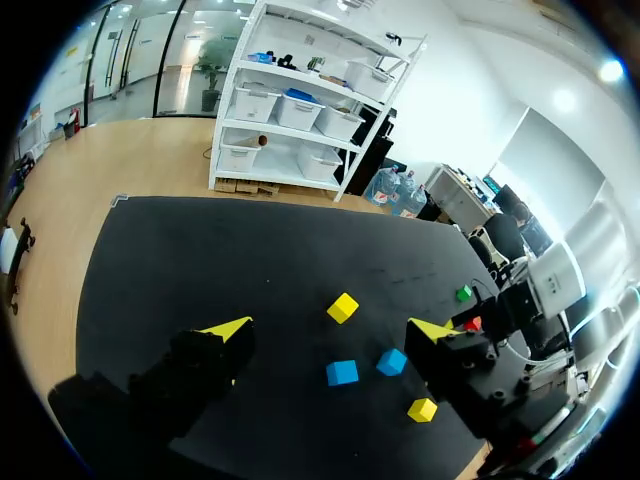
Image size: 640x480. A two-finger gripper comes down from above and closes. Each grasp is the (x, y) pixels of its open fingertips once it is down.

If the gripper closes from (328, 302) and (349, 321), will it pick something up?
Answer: Yes

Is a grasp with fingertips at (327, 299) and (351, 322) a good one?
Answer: Yes

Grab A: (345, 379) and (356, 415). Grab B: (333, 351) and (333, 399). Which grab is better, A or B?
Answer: B

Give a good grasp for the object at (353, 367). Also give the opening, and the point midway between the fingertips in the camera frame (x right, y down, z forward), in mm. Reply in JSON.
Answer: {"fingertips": [[334, 355], [344, 393]], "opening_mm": 56, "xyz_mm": [13, 173, 242]}

